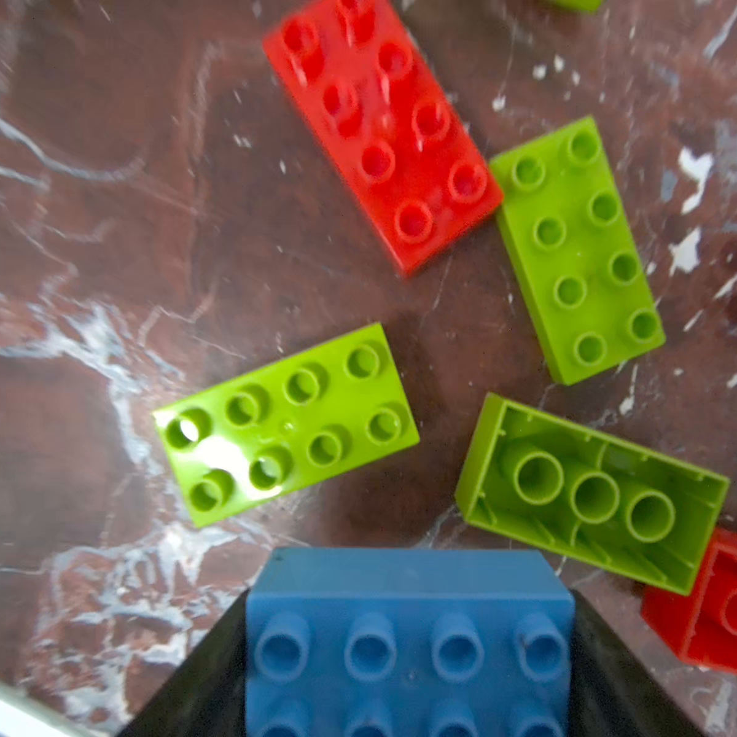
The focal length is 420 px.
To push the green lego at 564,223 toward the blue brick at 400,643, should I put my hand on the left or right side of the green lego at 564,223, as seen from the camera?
right
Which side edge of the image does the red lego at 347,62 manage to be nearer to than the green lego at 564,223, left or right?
left
